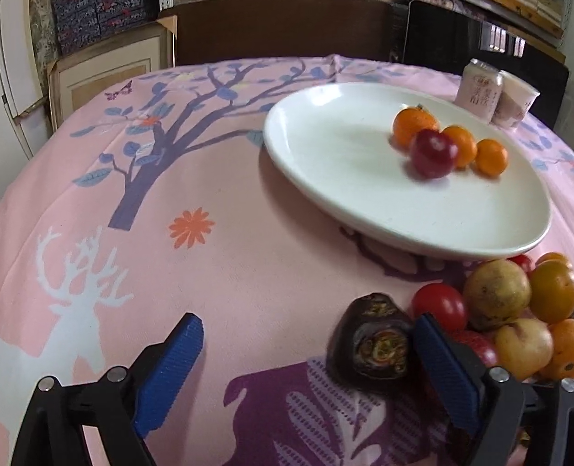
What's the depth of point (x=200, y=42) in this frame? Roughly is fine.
0.85 m
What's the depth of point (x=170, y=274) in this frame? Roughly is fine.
0.16 m
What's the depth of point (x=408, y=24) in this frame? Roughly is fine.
0.77 m
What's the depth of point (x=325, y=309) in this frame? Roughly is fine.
0.14 m
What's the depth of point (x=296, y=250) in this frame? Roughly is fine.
0.17 m
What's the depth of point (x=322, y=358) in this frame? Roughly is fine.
0.13 m
